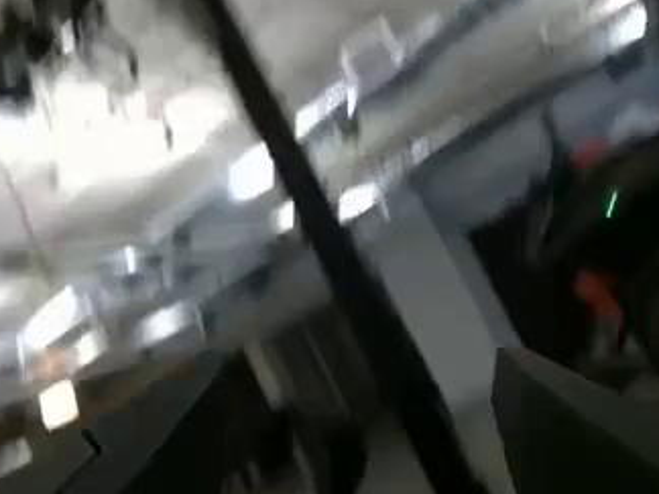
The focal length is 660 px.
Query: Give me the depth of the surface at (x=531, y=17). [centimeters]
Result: 457.2 centimeters
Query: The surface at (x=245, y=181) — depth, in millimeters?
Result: 4999 millimeters
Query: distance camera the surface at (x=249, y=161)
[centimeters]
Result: 489.2 centimeters
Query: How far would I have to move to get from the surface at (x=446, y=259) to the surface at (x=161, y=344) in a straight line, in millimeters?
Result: 2399 millimeters
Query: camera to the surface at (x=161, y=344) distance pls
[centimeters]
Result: 524.5 centimeters
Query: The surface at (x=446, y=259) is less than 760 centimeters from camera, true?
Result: yes
